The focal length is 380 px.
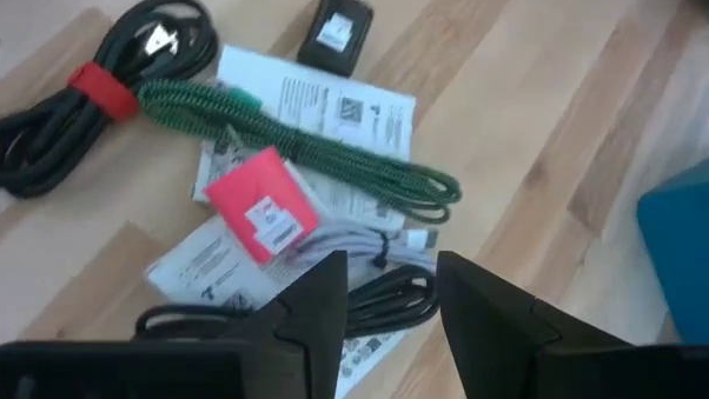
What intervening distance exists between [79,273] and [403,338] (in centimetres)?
17.7

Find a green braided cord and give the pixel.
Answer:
[298,144]

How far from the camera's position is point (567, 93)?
11.76 inches

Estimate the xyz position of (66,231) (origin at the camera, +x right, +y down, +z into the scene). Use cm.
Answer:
(-13.9, 1.5, 18.4)

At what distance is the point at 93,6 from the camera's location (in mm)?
197

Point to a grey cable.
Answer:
(356, 237)

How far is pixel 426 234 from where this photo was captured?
8.78 inches

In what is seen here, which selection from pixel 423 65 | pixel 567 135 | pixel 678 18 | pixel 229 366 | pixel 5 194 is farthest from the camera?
pixel 678 18

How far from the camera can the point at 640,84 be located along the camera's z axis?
0.328 metres

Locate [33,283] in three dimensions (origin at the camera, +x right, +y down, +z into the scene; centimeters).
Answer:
(-15.0, 3.9, 17.8)

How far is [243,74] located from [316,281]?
6.08 inches

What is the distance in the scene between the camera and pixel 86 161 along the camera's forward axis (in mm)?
189

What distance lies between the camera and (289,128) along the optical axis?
7.54 inches

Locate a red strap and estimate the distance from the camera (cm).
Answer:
(86, 92), 16.8 cm

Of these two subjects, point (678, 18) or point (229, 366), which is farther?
point (678, 18)

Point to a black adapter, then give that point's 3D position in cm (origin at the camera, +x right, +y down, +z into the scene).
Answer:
(335, 31), at (-1.0, -9.0, 20.4)

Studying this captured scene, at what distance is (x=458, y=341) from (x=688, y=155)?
0.378 metres

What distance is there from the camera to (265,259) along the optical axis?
15.4 centimetres

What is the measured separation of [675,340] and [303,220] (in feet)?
1.116

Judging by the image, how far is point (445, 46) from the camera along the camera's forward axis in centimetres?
26.6
